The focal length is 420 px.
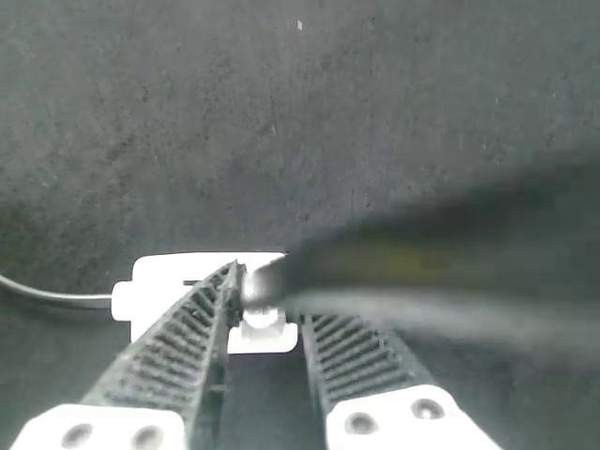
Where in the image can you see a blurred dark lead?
(450, 263)

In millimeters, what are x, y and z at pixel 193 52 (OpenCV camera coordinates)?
(-36, -60, 153)

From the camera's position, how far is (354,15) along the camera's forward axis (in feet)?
0.514

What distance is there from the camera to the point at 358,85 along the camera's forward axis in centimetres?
15.3

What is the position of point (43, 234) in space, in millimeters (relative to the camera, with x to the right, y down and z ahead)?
(-84, 5, 143)

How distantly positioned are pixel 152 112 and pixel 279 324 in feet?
0.282

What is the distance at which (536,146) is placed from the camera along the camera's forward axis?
15.2 centimetres

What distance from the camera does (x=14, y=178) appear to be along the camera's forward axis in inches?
5.71

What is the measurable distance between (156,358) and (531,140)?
0.141 meters

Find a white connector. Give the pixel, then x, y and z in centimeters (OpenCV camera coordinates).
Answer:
(170, 282), at (-3.9, 2.0, 13.3)

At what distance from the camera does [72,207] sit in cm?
14.4

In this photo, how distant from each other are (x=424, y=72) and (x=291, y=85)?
4.8cm

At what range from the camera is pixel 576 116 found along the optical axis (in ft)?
0.504

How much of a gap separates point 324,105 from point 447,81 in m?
0.045

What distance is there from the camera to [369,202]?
14.8 centimetres

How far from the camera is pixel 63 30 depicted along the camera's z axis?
0.153 metres
